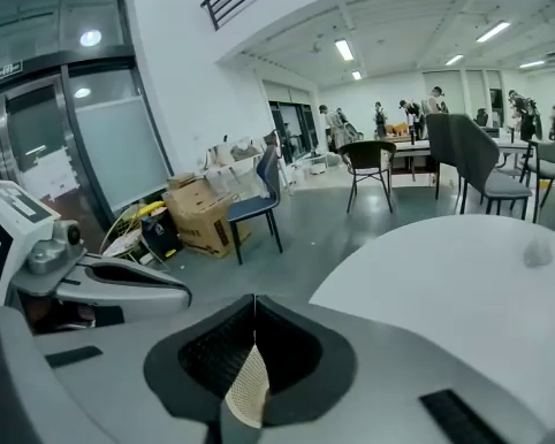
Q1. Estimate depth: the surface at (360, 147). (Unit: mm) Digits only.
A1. 1372

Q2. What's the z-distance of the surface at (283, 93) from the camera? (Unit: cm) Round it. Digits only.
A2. 418

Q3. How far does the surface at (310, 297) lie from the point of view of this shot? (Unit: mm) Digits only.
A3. 1025

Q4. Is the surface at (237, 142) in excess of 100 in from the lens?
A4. no

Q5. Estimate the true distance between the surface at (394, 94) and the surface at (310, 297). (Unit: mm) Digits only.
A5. 6602

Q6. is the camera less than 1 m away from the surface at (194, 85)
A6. no

